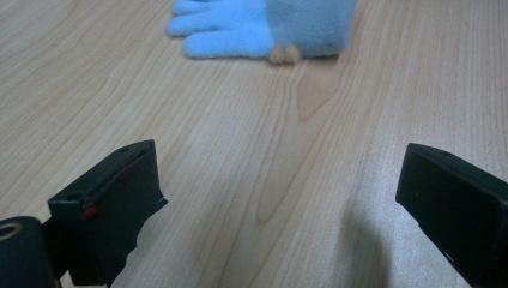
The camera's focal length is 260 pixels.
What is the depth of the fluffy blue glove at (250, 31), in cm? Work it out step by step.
True span ~ 12.2 cm
Edge pixels: (168, 31), (349, 31)
Span in pixels = 349 - 168 = 181 px
Distance = focal length * true span / span in pixels = 260 * 12.2 / 181 = 17.5 cm
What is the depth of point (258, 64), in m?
0.165
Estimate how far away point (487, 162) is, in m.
0.119
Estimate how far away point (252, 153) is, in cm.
13.2
